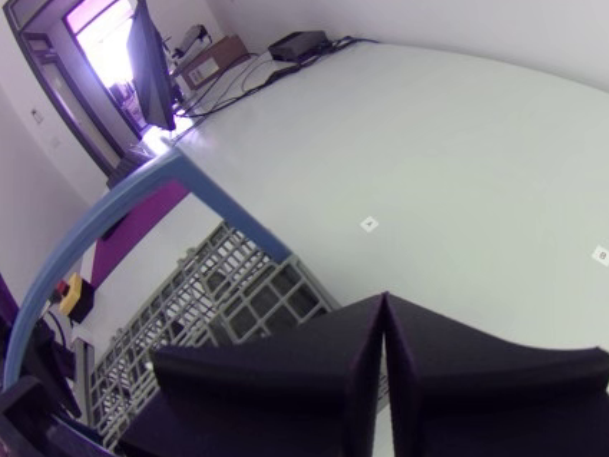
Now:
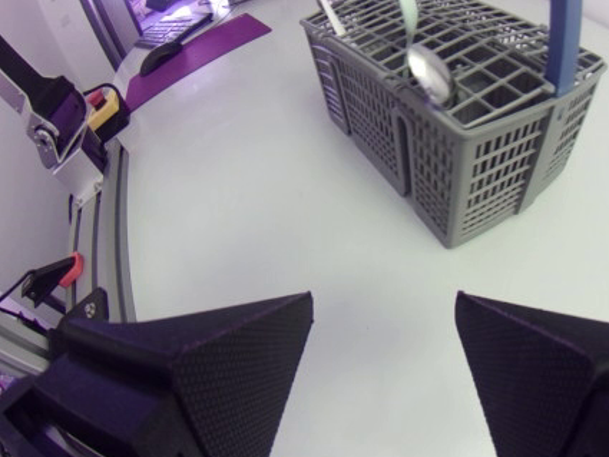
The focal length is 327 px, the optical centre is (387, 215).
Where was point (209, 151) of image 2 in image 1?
hidden
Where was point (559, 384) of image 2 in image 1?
on the gripper
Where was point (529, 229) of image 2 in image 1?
out of view
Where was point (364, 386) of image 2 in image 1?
out of view
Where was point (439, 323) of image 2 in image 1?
out of view
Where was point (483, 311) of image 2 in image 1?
on the gripper
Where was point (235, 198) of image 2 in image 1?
hidden
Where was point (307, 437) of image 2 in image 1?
out of view
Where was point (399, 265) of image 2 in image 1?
out of view
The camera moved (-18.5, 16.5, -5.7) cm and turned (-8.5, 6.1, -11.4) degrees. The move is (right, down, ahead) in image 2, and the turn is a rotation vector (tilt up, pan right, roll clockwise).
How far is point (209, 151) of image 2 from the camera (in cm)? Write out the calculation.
In image 1: hidden, so can't triangulate
Estimated depth ~ 34.4 cm
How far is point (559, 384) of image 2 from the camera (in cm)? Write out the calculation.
In image 1: it moves with the camera, so can't triangulate
Estimated depth ~ 5.2 cm
